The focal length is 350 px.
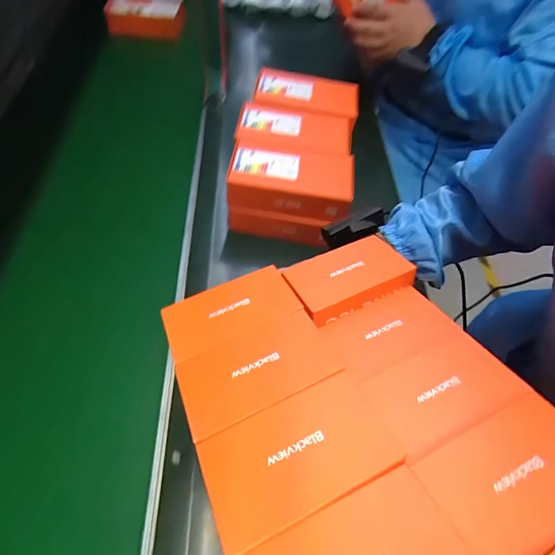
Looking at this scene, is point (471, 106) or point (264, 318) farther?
point (471, 106)

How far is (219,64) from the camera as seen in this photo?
2.338ft

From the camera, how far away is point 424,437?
0.655 feet

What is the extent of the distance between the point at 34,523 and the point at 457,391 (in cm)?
48.4

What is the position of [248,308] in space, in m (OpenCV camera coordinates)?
(-0.022, 0.023, 0.257)

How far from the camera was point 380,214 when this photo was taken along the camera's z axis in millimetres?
398

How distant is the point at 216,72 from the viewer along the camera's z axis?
2.397ft

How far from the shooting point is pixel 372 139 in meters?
0.85

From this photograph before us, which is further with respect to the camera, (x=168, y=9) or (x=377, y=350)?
(x=168, y=9)

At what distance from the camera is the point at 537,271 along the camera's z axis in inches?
21.28

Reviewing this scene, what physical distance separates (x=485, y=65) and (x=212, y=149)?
20.60 inches

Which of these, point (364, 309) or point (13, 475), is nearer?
point (364, 309)

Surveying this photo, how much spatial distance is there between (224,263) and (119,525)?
1.250ft

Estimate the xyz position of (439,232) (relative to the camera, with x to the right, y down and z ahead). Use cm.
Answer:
(15.8, -4.4, 34.0)

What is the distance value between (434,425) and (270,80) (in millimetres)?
626

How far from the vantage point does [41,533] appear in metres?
0.40

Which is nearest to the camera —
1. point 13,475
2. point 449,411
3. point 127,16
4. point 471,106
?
point 449,411

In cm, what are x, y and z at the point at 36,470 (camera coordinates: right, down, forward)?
(-30.1, 24.1, 43.4)

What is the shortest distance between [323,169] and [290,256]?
15.4cm

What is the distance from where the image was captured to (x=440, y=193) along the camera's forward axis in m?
0.37

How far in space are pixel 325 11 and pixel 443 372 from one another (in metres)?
1.00

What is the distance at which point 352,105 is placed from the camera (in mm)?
618

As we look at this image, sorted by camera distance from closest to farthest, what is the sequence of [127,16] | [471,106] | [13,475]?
[13,475] < [471,106] < [127,16]
